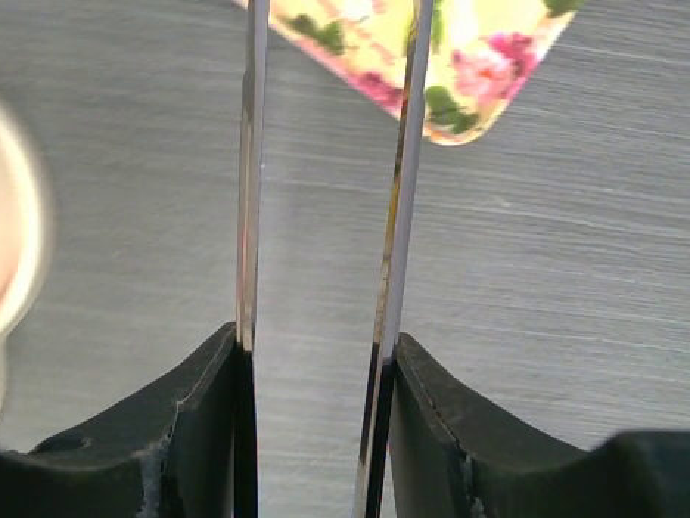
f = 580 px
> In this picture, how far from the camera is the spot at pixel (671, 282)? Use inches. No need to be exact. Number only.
13
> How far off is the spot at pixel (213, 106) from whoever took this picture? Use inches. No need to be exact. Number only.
12
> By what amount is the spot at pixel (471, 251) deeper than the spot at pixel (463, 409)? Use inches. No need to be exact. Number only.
9
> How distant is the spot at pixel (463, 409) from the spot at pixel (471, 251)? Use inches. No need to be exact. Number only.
9
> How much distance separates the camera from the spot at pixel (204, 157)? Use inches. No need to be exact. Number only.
12
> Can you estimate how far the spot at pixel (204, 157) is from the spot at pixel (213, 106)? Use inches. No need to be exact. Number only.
1
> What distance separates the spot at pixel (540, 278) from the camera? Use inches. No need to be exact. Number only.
13
